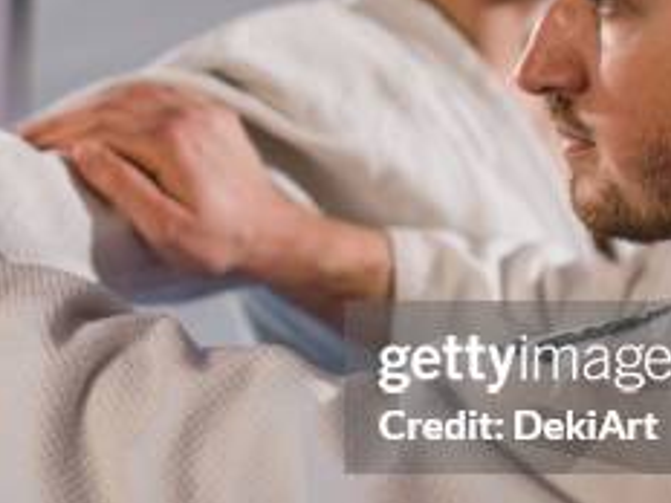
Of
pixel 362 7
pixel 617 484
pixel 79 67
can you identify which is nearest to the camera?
pixel 617 484

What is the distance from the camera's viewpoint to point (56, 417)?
73cm

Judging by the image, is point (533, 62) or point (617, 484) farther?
point (533, 62)

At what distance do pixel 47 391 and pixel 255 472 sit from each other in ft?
0.38

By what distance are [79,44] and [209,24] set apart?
285 millimetres

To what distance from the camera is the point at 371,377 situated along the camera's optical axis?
0.77m

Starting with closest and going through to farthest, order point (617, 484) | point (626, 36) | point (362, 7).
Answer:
point (617, 484)
point (626, 36)
point (362, 7)

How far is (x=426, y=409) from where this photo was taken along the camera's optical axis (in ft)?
2.50

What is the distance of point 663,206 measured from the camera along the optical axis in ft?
3.15

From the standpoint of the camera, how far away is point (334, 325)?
1298 millimetres

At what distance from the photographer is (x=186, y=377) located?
29.5 inches

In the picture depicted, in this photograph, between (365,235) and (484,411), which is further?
(365,235)

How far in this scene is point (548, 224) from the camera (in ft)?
4.96

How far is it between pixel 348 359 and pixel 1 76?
2065 mm

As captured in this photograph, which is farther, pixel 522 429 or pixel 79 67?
pixel 79 67

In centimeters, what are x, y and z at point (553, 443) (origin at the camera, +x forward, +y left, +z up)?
(75, -11, -10)

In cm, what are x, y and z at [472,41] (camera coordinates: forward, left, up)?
(150, -14, 22)

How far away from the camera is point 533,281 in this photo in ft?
4.31

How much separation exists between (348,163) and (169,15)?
170 cm

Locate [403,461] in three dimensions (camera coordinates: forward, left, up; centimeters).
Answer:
(73, -3, -11)

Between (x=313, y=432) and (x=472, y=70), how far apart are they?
0.80m

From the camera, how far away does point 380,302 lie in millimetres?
1260

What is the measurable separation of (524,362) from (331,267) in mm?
438
